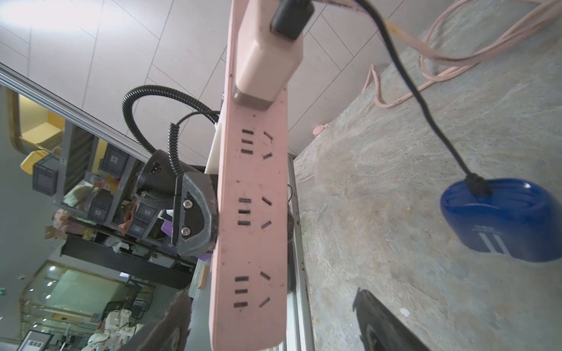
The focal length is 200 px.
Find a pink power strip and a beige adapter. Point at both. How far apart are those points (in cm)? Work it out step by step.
Pink power strip: at (248, 285), depth ≈ 11.0 cm
Beige adapter: at (268, 55), depth ≈ 9.5 cm
Difference across the image ≈ 11.1 cm
Depth difference = 11.0 − 9.5 = 1.5 cm
Straight-line distance = √(difference across the image² + depth difference²) = √(11.1² + 1.5²) = 11.2 cm
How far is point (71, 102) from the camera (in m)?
0.556
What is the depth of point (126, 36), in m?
0.466
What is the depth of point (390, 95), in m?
0.377
